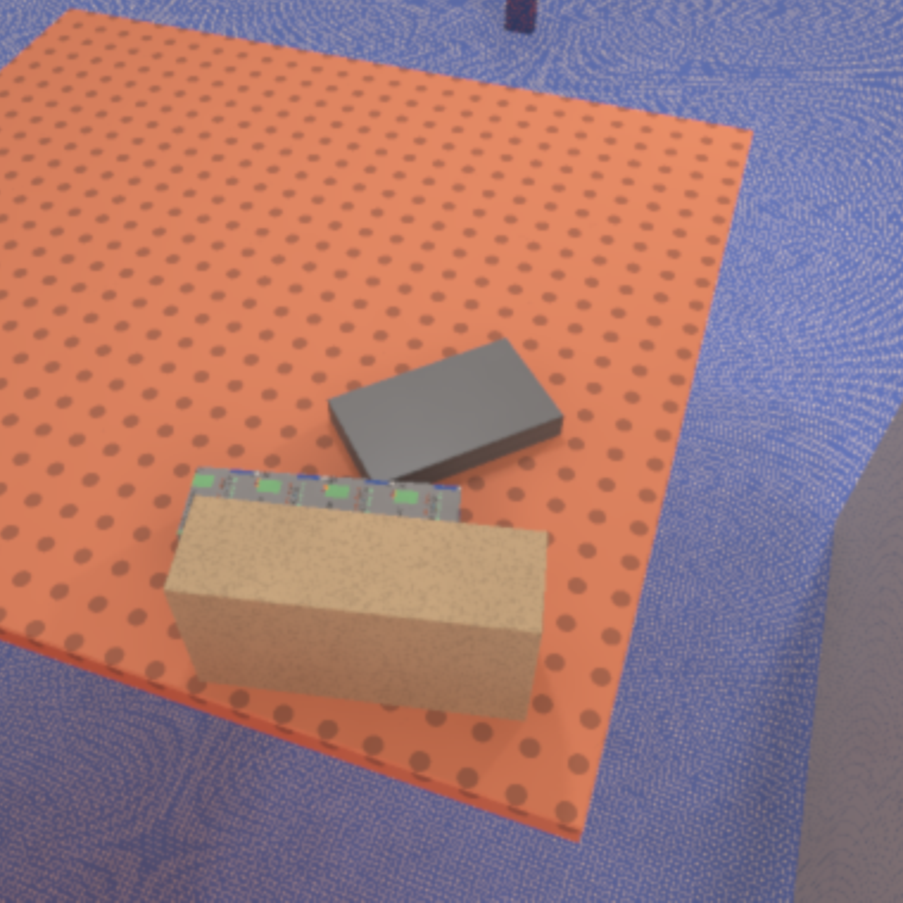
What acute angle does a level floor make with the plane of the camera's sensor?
~39 degrees
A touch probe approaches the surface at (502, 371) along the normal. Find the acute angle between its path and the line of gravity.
~0 degrees
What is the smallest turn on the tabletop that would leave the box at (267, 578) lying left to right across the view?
~6 degrees
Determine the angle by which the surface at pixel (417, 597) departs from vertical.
~90 degrees
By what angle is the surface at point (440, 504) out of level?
~0 degrees
